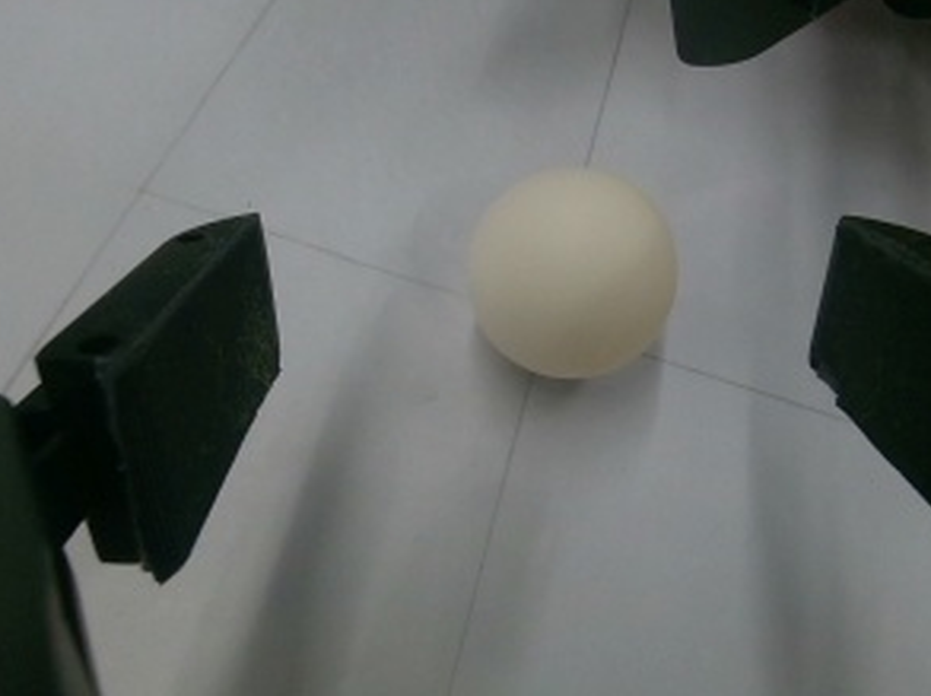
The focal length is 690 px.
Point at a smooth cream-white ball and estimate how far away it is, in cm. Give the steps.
Pixel: (573, 262)
Opposite edges: (573, 170), (573, 376)
Apparent size = 376 - 170 = 206 px
Real size: about 3.8 cm
Depth = focal length * real size / apparent size = 690 * 3.8 / 206 = 12.7 cm
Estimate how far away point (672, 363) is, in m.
0.152
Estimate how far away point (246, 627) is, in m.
0.112
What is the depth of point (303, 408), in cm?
13.2
